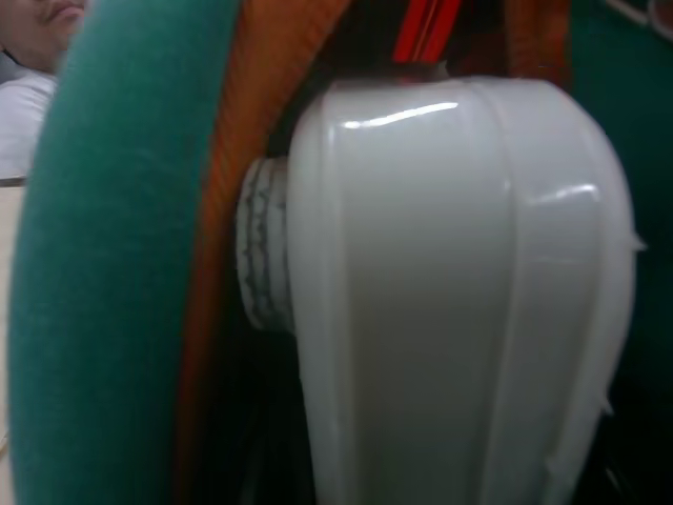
(1) How far is pixel column 405, row 332 from me, looking through this camera?
Solution: about 0.054m
(2) How far is pixel column 406, row 453 away from pixel column 37, row 229?
Solution: about 0.055m
(3) Tell me the distance from the camera to pixel column 239, row 234.
Solution: about 0.060m
(4) Range to pixel column 49, row 246?
Solution: about 0.050m
